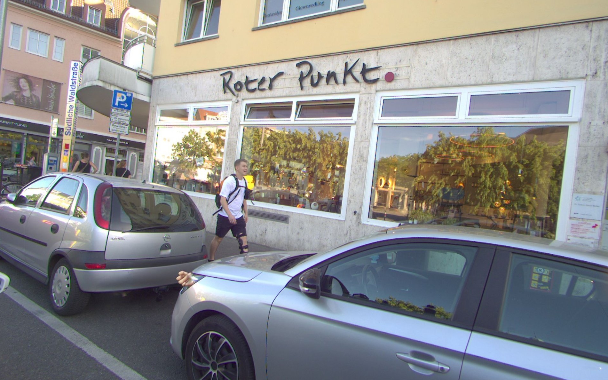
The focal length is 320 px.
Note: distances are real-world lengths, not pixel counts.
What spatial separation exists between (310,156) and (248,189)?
17.1 m

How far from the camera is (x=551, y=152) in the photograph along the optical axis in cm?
757

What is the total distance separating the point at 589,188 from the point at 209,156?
45.9 ft

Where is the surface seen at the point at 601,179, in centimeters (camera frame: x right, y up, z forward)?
(432, 15, 456)

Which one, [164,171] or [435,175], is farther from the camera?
[435,175]

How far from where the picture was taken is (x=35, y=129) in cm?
2191

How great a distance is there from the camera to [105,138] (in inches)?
962

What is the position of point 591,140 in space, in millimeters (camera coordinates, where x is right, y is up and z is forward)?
(4248, 705, 4653)

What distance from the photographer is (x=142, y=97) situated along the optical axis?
10212mm

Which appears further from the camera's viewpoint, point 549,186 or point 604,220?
point 549,186

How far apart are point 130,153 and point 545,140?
87.6ft

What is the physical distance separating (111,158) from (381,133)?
24.8 meters

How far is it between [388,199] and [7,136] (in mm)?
29318

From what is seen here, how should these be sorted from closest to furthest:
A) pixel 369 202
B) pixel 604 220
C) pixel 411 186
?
pixel 604 220 < pixel 369 202 < pixel 411 186

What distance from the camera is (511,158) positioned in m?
12.0

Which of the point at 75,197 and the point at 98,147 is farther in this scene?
the point at 98,147

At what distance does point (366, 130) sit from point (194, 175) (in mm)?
5660

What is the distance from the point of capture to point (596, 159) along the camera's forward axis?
462 centimetres

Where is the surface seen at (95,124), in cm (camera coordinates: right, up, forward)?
(-1575, 475, 2408)

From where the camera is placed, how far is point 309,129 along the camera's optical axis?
760 centimetres

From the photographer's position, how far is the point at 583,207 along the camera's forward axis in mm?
4658

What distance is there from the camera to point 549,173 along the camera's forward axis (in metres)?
7.57

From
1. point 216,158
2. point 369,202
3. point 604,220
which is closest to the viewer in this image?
point 604,220
